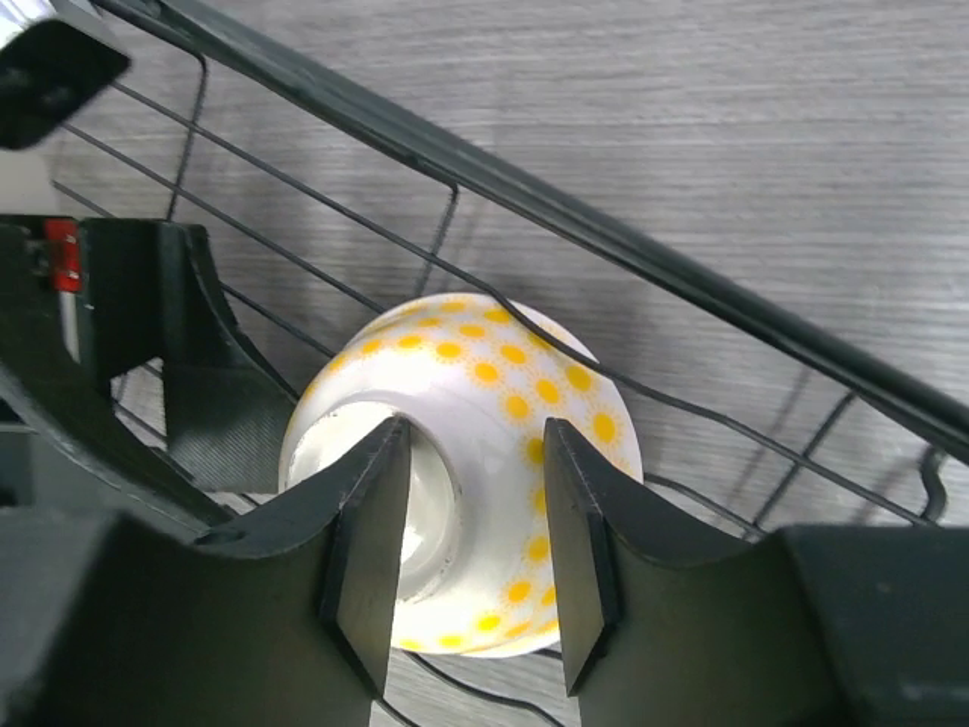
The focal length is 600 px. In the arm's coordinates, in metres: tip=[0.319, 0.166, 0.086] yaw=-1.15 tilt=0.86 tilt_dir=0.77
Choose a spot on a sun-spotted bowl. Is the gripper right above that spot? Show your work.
Sun-spotted bowl: pixel (445, 362)
Going straight down, the gripper lands at: (475, 434)
Gap right in the image ≈ -0.009 m
Gap up in the image ≈ 0.017 m
Image right, in the arm's axes = (cos(yaw), sin(yaw)) = (cos(-1.15), sin(-1.15)) = (0.408, -0.913)
Image up, in the arm's axes = (-sin(yaw), cos(yaw)) = (0.913, 0.408)
Move = gap right * image right + gap up * image up = -0.009 * (0.408, -0.913) + 0.017 * (0.913, 0.408) = (0.012, 0.015) m
Target = tip + move = (0.319, 0.166) + (0.012, 0.015) = (0.331, 0.181) m
Distance to move = sqrt(0.012^2 + 0.015^2) = 0.019 m
Lined up (within 0.02 m)? 0.019 < 0.02, so yes
